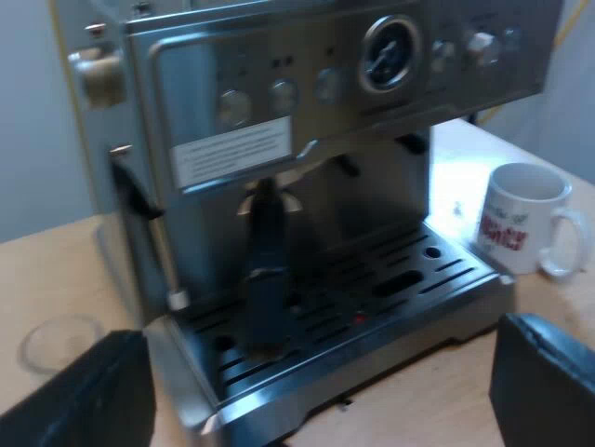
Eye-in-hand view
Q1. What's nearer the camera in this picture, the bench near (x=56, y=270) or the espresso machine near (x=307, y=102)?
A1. The espresso machine

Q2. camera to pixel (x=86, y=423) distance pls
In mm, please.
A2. 87mm

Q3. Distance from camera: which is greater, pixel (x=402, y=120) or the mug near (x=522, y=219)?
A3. The mug near (x=522, y=219)

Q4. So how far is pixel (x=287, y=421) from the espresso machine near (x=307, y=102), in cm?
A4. 24.2cm

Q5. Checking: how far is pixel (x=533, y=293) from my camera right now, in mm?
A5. 582mm

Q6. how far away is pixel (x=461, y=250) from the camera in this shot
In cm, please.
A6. 54.6cm

